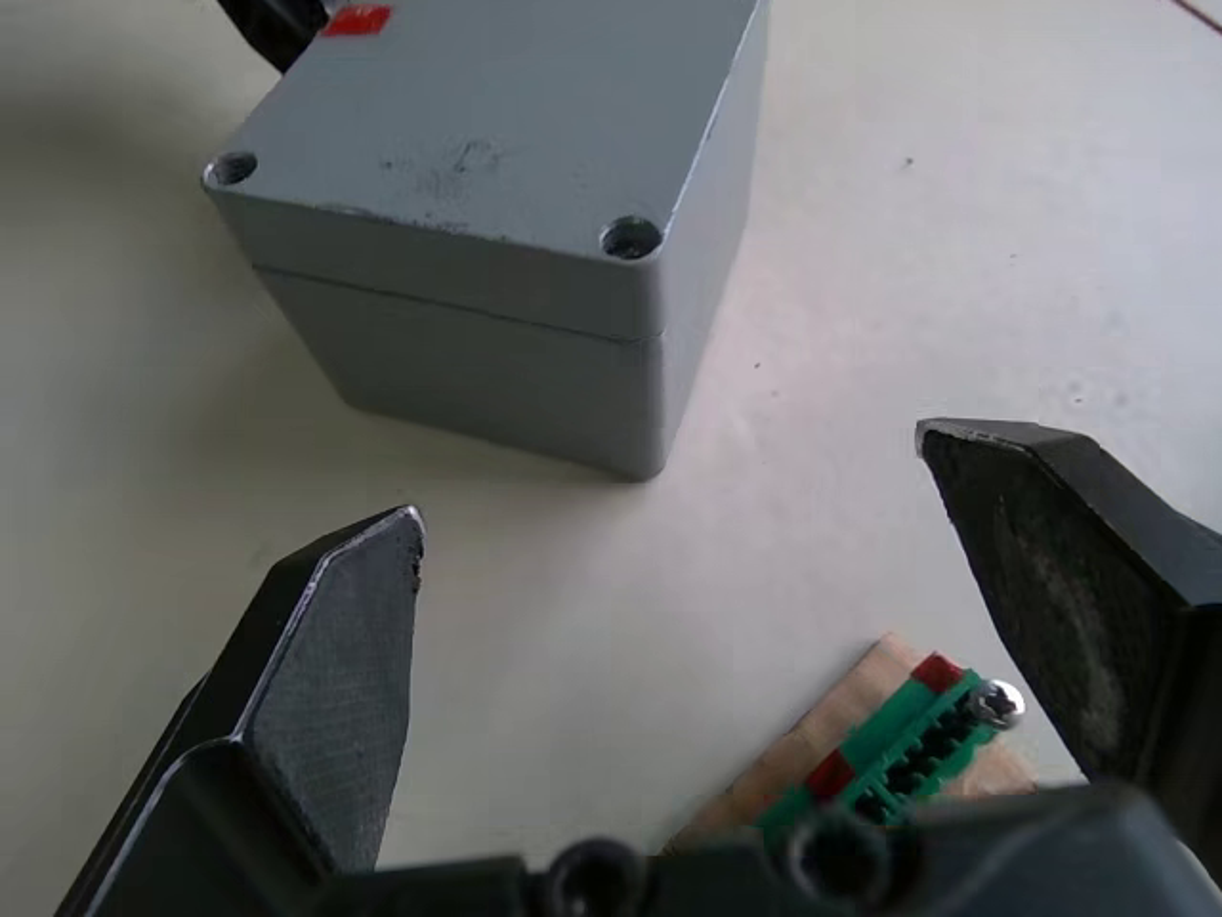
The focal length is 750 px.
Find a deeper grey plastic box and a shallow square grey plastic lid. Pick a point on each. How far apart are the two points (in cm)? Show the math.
Deeper grey plastic box: at (447, 190), depth ~ 11.3 cm
Shallow square grey plastic lid: at (527, 123), depth ~ 12.0 cm
Offset in the image plane ~ 1.8 cm
Depth offset = 12.0 - 11.3 = 0.7 cm
Distance = sqrt(offset in the image plane**2 + depth offset**2) = sqrt(1.8**2 + 0.7**2) = 1.9 cm
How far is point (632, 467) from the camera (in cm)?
15.5
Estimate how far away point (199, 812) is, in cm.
5.8
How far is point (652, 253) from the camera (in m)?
0.105
